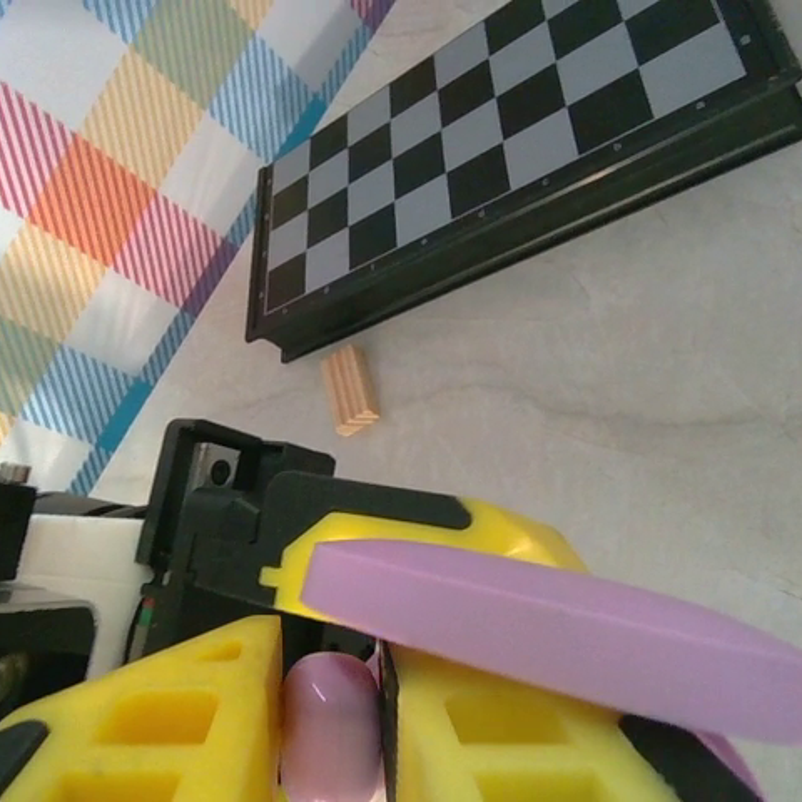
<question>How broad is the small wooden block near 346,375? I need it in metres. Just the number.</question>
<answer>0.031</answer>
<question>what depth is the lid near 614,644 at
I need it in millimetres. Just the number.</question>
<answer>60</answer>
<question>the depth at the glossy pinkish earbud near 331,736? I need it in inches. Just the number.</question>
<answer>3.4</answer>
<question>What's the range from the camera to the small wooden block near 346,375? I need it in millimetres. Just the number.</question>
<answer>452</answer>
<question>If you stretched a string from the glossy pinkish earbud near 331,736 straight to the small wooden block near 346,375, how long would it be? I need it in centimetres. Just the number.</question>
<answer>37.2</answer>
